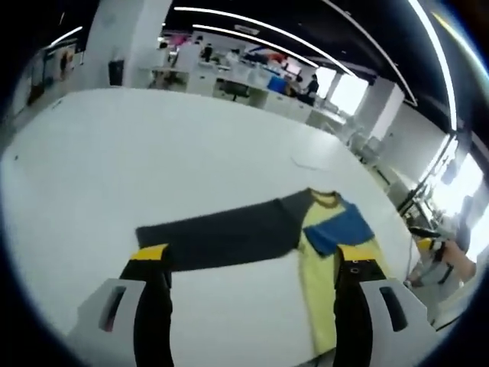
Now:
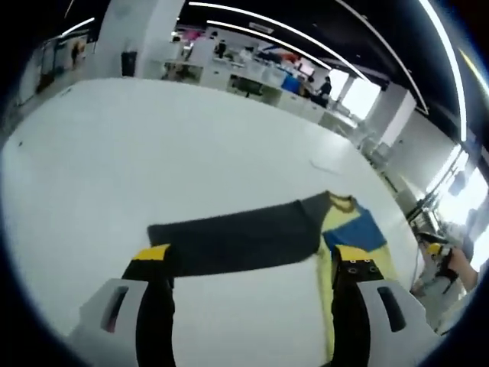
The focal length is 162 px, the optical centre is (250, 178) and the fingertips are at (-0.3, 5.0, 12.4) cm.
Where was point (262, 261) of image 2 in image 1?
[244, 257]
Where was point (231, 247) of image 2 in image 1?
[214, 244]
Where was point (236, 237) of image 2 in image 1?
[218, 235]
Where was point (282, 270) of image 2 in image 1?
[264, 265]
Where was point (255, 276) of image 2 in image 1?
[237, 271]
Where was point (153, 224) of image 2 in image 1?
[141, 226]
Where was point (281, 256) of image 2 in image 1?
[262, 252]
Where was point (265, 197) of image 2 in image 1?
[245, 197]
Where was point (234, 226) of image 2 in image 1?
[216, 225]
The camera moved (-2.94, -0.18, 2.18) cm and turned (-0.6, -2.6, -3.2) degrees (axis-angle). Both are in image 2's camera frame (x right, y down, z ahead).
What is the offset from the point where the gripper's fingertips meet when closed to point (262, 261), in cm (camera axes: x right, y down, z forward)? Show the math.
Same point in image 1: (244, 257)
Lens distortion: too large to triangulate
Depth by eye ~ 24.5 cm
Right of the camera ~ 1.9 cm
Down from the camera ~ 13.8 cm
Offset = (right, down, depth) - fingertips = (1.9, 13.8, 24.5) - (-0.3, 5.0, 12.4) = (2.2, 8.8, 12.1) cm
Between the fingers? no
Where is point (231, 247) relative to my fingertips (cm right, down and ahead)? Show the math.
Same point in image 1: (214, 244)
Lens distortion: too large to triangulate
Depth by eye ~ 24.6 cm
Right of the camera ~ -3.1 cm
Down from the camera ~ 11.1 cm
Offset = (right, down, depth) - fingertips = (-3.1, 11.1, 24.6) - (-0.3, 5.0, 12.4) = (-2.8, 6.1, 12.2) cm
Between the fingers? no
